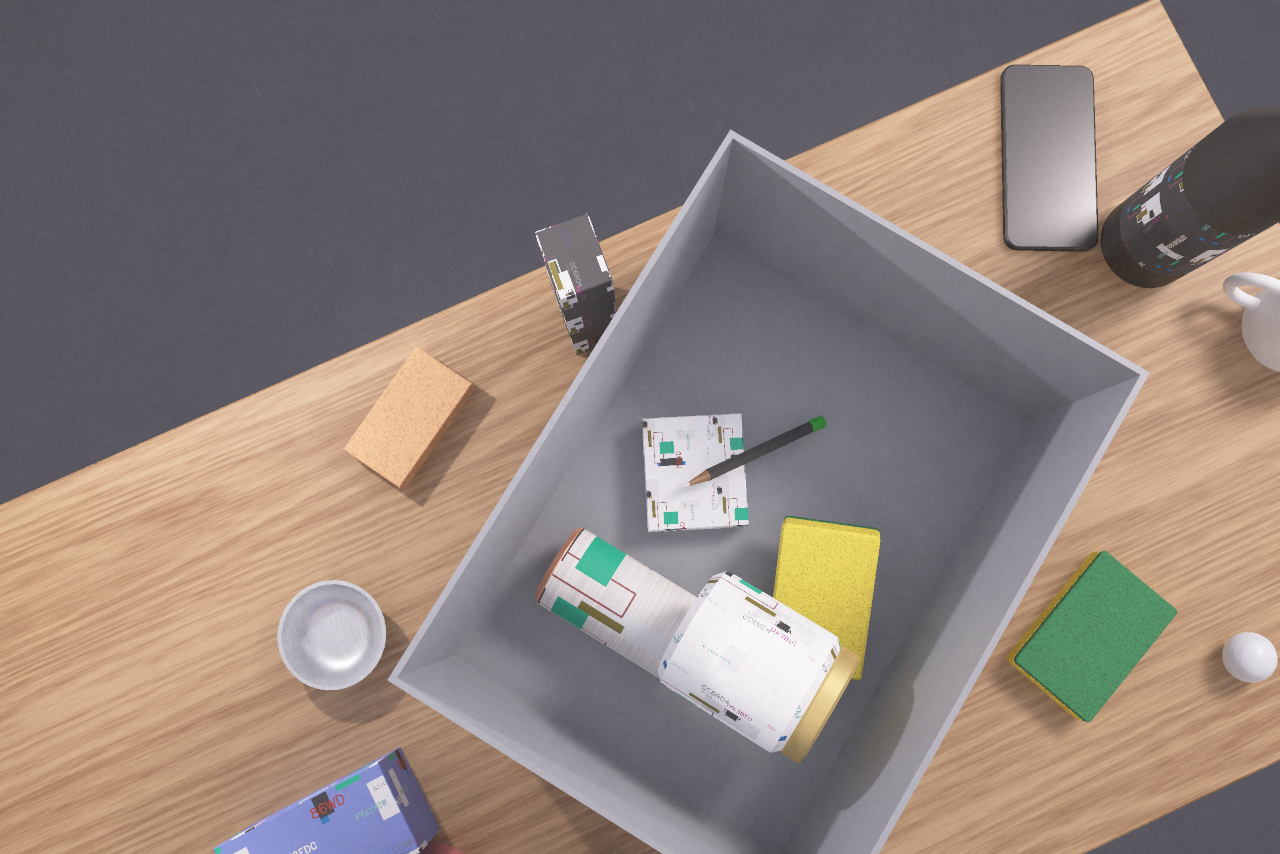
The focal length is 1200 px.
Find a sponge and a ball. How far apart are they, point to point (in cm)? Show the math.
Sponge: pixel (829, 577), depth ~ 87.7 cm
Ball: pixel (1249, 657), depth ~ 89.6 cm
Offset across the image ~ 32.3 cm
Depth offset = 89.6 - 87.7 = 1.9 cm
Distance = sqrt(offset across the image**2 + depth offset**2) = sqrt(32.3**2 + 1.9**2) = 32.4 cm
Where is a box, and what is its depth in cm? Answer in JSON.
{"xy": [348, 817], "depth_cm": 84.2}
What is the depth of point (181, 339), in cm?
174.9
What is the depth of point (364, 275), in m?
1.760
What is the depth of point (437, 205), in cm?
177.3
